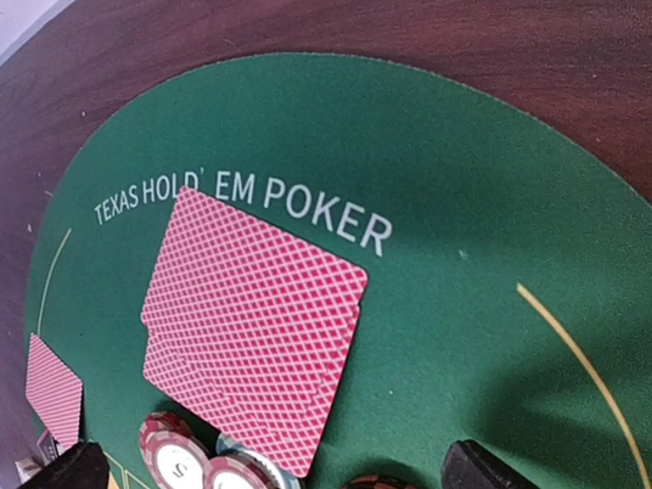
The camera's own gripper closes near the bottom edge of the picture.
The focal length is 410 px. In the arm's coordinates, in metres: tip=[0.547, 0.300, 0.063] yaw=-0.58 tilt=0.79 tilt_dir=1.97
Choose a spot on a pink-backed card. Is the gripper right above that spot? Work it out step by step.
Pink-backed card: at (251, 312)
Spot straight below the gripper: (354, 423)
Offset right in the picture: about -0.037 m
Offset up in the picture: about 0.034 m
Picture right, in the arm's axes = (cos(yaw), sin(yaw)) = (cos(-0.58), sin(-0.58)) = (0.836, -0.548)
Picture up, in the arm's axes = (-sin(yaw), cos(yaw)) = (0.548, 0.836)
Move = offset right * picture right + offset up * picture up = -0.037 * (0.836, -0.548) + 0.034 * (0.548, 0.836) = (-0.012, 0.049) m
New position = tip + move = (0.547, 0.300) + (-0.012, 0.049) = (0.535, 0.349) m
Length of the move = sqrt((-0.012)^2 + 0.049^2) = 0.050 m
Lined up (within 0.02 m)? 0.050 >= 0.02, so no
